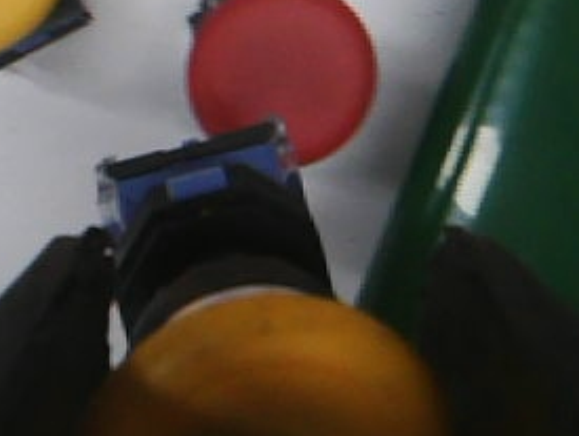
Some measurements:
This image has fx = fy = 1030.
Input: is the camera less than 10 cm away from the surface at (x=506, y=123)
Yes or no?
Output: No.
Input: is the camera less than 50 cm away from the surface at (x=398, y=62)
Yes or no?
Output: Yes.
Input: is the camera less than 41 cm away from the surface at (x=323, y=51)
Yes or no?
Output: Yes.
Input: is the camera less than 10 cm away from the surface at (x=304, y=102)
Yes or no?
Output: No.
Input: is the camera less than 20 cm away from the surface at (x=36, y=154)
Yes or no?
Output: No.
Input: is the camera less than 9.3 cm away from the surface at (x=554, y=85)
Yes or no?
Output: No.
